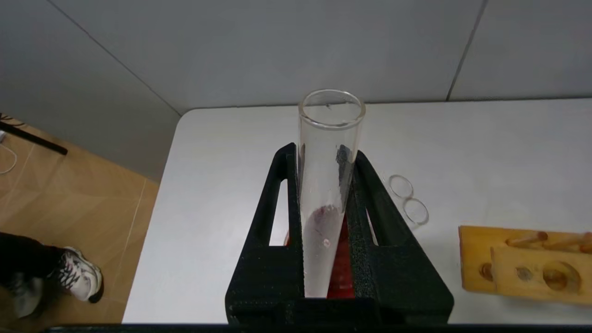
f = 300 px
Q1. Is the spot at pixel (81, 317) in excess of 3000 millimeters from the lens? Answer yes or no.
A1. no

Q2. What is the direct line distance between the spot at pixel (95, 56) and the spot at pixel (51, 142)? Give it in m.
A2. About 1.637 meters.

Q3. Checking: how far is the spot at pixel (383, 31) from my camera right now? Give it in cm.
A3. I'd estimate 29.2 centimeters.

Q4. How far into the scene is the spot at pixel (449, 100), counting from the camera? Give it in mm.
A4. Approximately 384 millimeters.

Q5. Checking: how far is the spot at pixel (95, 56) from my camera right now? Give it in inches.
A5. Roughly 14.9 inches from the viewpoint.

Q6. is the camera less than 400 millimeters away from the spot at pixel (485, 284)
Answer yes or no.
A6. yes

